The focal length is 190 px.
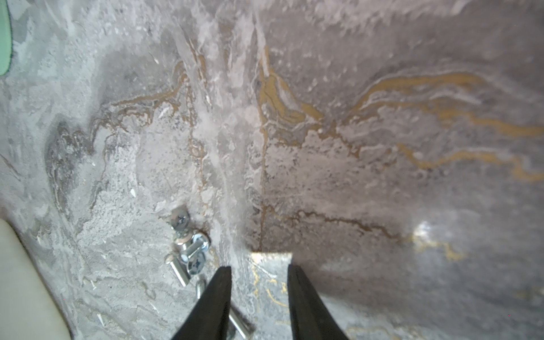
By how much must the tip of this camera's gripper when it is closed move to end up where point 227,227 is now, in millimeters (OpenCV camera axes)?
(-20, -19, 13)

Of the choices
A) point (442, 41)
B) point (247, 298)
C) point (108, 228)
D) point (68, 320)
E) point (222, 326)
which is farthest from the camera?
point (68, 320)

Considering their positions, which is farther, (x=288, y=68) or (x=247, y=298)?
(x=247, y=298)

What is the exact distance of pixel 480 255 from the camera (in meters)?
0.064

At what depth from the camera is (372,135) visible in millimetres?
69

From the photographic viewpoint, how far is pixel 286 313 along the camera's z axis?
0.345ft

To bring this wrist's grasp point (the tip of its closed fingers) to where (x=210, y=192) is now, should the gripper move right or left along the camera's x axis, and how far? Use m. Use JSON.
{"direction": "left", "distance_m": 0.029}

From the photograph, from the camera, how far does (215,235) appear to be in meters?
0.113

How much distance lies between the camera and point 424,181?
6.6cm

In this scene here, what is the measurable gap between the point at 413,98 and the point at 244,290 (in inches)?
4.75

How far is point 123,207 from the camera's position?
0.484 feet

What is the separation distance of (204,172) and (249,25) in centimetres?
6.8

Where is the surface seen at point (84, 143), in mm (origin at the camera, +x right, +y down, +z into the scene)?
(-140, -17, 150)

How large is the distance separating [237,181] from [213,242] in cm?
4.3

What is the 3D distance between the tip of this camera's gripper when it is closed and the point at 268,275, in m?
0.010

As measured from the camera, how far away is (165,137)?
112mm

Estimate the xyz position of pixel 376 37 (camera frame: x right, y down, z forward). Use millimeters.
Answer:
(38, -40, 62)

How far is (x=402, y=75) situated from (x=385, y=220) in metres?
0.049

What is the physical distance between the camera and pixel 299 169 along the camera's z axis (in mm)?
83

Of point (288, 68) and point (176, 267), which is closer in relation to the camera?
point (288, 68)

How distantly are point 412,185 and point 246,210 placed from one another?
0.071m

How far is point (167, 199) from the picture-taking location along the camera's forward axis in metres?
0.124

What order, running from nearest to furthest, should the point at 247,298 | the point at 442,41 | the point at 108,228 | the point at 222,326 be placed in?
the point at 442,41 → the point at 222,326 → the point at 247,298 → the point at 108,228

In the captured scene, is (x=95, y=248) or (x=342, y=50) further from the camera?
(x=95, y=248)

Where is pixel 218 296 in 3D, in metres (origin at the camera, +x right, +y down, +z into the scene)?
(-0.016, 0.046, 0.072)

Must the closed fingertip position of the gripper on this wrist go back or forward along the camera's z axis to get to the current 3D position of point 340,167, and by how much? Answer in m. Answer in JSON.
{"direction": "back", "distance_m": 0.019}

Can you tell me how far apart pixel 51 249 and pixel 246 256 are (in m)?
0.286
